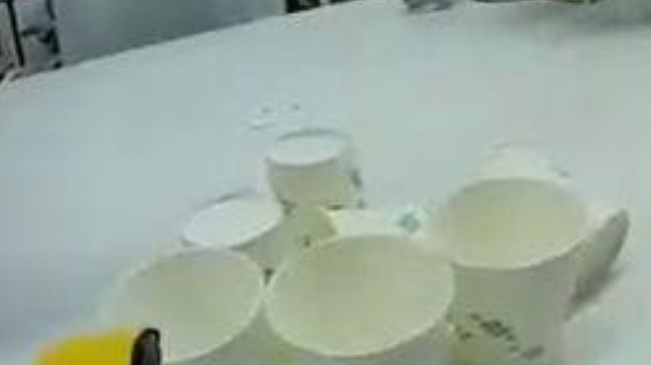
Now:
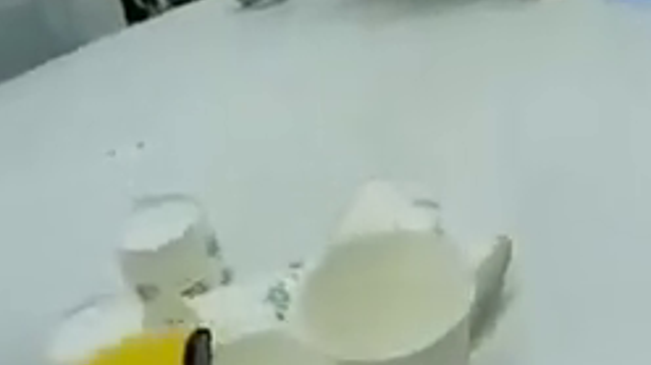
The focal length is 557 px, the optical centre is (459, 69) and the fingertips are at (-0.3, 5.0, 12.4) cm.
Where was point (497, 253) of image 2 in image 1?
[616, 222]
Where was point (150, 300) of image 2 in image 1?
[290, 212]
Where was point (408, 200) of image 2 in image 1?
[543, 164]
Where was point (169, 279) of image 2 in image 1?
[309, 199]
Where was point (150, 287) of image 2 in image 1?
[291, 203]
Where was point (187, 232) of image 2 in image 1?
[335, 159]
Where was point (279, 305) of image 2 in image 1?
[409, 228]
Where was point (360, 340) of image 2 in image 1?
[478, 252]
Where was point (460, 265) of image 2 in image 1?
[581, 207]
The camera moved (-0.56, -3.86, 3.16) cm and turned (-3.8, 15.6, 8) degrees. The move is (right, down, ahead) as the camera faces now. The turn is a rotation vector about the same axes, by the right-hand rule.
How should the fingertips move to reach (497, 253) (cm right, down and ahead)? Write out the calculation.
Match in image 1: (616, 222)
Lens distortion: small
With the camera's turn undone = (616, 222) rotated by (3.8, -15.6, -8) degrees = (476, 166)
Parallax in y = 166 − 253 = -87 px
Pixels from centre = 166 − 69 = 97 px
Depth = (focal length × move down − pixels from centre × move ahead) / parallax = (557 × (-3.86) − 97 × 3.16) / (-87) = (-2150.02 − 306.52) / (-87) = -2456.54 / (-87) = 28.2 cm
Right of the camera ≈ 2.0 cm
Down from the camera ≈ 9.7 cm
From the fingertips = (right, down, depth) − fingertips = (2.0, 9.7, 28.2) − (-0.3, 5.0, 12.4) = (2.3, 4.7, 15.8) cm
Between the fingers? no
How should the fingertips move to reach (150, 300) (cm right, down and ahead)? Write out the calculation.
Match in image 1: (290, 212)
Lens distortion: too large to triangulate
Depth by eye ≈ 24.3 cm
Right of the camera ≈ -16.4 cm
Down from the camera ≈ 12.2 cm
From the fingertips = (right, down, depth) − fingertips = (-16.4, 12.2, 24.3) − (-0.3, 5.0, 12.4) = (-16.1, 7.2, 11.9) cm
Between the fingers? no
